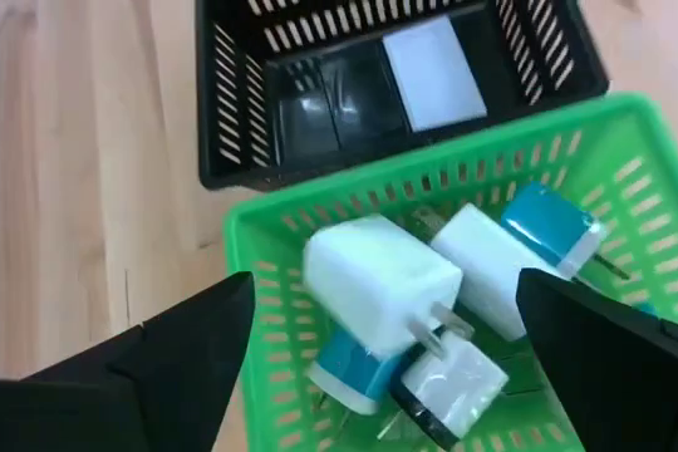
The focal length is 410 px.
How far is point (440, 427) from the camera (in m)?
0.14
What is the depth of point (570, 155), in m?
0.16
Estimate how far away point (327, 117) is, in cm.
21.9
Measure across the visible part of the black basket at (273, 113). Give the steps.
Actual size ≈ 15.6 cm
Opposite edges: (197, 95), (595, 95)
Size in the image = 595 - 197 = 398 px
